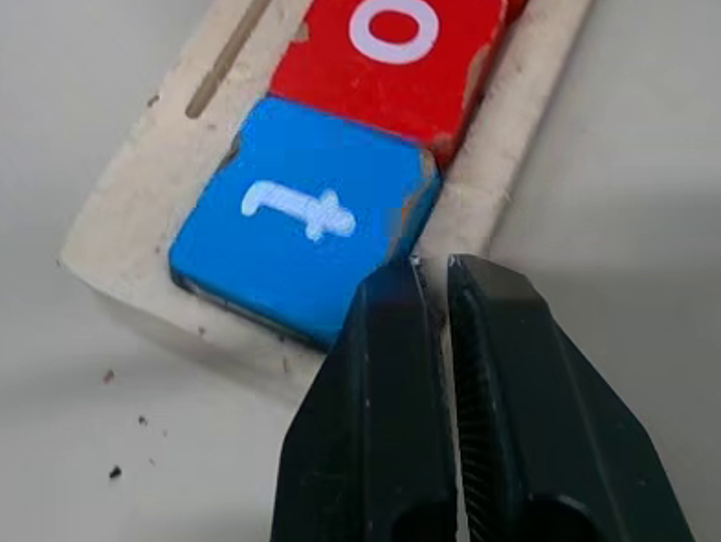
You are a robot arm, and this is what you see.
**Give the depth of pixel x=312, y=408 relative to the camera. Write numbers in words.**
seven centimetres

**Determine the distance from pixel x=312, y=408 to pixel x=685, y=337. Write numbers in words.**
seven centimetres

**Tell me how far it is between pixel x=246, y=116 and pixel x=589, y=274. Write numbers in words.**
six centimetres

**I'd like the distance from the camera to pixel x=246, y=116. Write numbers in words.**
twelve centimetres

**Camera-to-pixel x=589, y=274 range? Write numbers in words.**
twelve centimetres

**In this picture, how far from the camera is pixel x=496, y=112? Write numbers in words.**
twelve centimetres

